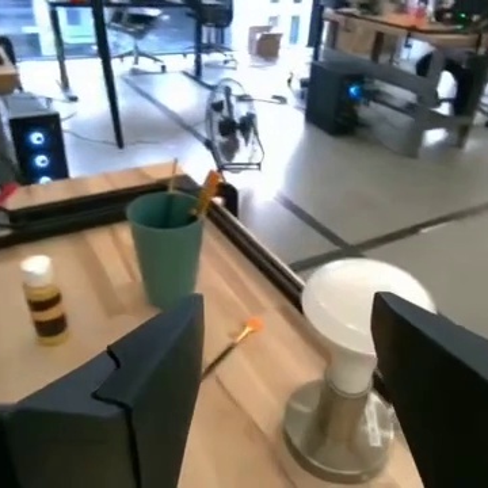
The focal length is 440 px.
Question: Compared with the cup, is the paintbrush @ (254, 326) further right or left in the photo?
Answer: Right

Question: Down or up in the picture: which way must the paintbrush go to end up at the cup?
Answer: Up

Question: Is the gripper's fingertip position short of the cup after moving 50cm forward?
Answer: No

